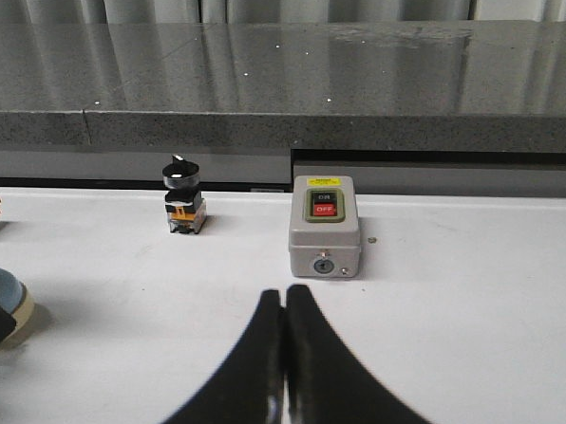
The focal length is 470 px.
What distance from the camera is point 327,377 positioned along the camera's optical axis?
0.245ft

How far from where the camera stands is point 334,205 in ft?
1.324

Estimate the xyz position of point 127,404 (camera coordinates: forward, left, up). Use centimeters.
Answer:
(30.0, 9.7, -12.1)

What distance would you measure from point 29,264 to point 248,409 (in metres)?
0.424

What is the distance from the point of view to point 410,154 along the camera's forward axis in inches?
19.90

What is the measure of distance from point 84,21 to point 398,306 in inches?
40.35

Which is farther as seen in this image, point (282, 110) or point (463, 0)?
point (463, 0)

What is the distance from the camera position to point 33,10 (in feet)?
3.467

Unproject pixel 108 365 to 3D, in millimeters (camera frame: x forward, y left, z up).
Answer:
(326, 119, -105)

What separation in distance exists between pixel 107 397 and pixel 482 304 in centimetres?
27.9

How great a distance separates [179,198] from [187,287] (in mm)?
91

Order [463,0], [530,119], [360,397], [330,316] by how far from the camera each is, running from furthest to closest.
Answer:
[463,0] > [530,119] > [330,316] > [360,397]

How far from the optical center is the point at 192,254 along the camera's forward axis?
43.5 cm

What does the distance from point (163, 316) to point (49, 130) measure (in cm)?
27.5

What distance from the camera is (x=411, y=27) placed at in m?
0.928

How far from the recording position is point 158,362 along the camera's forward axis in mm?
327

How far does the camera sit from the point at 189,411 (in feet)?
0.217

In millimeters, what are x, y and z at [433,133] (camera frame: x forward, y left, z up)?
(473, -152, 80)

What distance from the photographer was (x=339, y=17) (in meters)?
1.038

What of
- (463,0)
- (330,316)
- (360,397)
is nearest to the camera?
(360,397)

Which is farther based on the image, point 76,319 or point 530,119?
point 530,119

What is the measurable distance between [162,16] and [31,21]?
1.028 feet

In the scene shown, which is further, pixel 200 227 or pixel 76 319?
pixel 200 227
